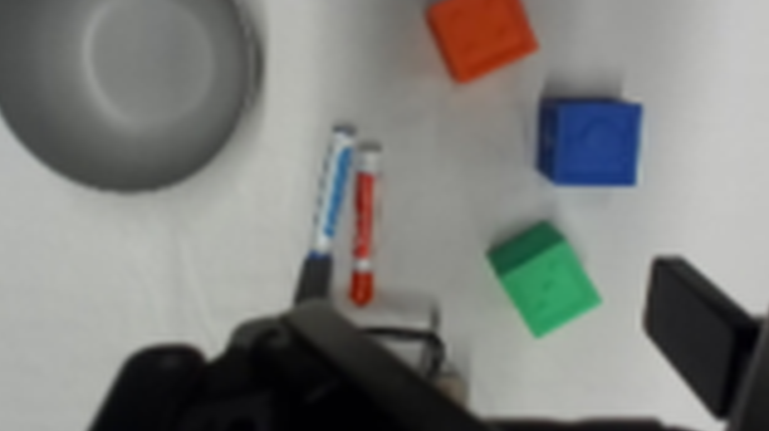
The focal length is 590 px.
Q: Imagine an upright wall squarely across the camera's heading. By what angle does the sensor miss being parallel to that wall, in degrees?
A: 76
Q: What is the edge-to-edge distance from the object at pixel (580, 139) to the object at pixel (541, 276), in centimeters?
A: 3.7
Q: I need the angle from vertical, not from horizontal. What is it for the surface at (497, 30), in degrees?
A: 84
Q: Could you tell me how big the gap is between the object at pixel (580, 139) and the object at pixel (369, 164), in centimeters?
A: 11.3
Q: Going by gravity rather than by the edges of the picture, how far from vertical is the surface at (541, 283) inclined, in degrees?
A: 86
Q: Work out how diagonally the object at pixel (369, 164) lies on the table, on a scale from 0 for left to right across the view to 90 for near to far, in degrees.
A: 87
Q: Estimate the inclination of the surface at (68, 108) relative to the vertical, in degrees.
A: 36
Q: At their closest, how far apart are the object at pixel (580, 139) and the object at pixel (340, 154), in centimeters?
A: 13.0
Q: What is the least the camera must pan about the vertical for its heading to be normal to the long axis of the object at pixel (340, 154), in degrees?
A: 78
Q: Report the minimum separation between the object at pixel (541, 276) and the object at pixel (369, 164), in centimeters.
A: 8.6
